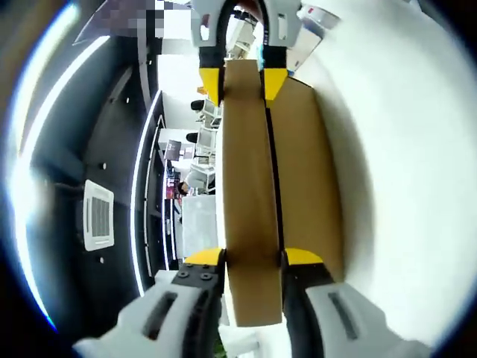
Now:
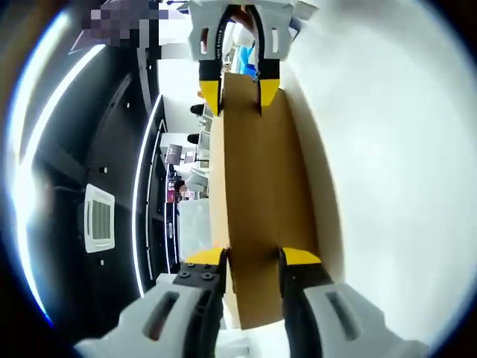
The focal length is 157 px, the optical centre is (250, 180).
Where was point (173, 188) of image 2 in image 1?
[172, 184]
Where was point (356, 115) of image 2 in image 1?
[385, 121]
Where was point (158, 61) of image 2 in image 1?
[158, 56]
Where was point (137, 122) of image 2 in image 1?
[136, 117]
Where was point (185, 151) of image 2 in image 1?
[185, 146]
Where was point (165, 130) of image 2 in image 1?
[164, 126]
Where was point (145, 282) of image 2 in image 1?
[145, 280]
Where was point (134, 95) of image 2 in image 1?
[133, 90]
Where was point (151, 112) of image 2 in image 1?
[150, 108]
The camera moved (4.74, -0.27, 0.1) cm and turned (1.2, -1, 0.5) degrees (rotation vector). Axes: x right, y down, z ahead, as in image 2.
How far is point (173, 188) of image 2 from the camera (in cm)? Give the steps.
In image 1: (172, 184)
Lens distortion: too large to triangulate
Depth ≈ 311.3 cm
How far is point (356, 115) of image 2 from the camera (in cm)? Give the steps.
In image 1: (385, 121)
Lens distortion: too large to triangulate
Depth ≈ 10.6 cm
